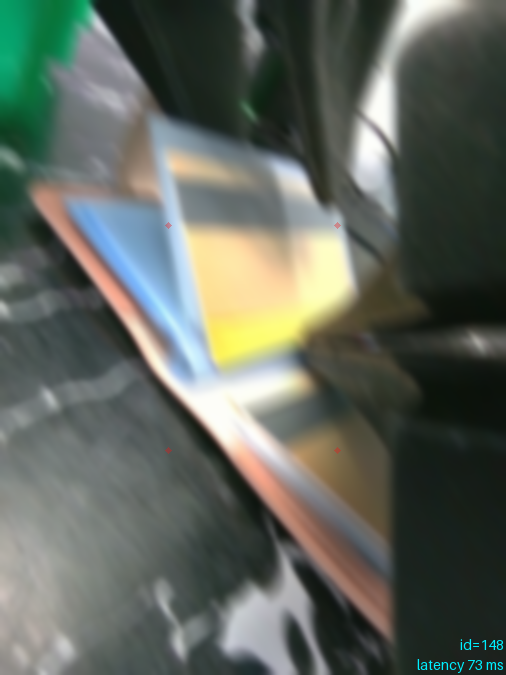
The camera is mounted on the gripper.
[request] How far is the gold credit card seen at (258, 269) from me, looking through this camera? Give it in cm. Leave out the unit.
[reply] 12.9
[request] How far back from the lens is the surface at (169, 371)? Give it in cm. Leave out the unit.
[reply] 11.0
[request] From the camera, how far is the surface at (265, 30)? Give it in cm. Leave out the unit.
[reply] 35.2
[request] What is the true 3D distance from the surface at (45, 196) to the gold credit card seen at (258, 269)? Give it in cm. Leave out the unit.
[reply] 6.9
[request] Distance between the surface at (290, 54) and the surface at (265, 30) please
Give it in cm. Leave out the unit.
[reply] 30.0
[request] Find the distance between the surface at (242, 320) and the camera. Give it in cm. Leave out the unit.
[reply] 12.1
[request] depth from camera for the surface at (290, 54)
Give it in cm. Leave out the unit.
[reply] 10.7
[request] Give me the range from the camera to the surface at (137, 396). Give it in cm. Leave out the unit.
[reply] 10.3
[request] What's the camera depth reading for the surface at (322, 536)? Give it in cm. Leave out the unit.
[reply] 8.9
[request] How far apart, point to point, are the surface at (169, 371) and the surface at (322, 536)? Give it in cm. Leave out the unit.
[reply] 5.0
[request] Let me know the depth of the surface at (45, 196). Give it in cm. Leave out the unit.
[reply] 13.8
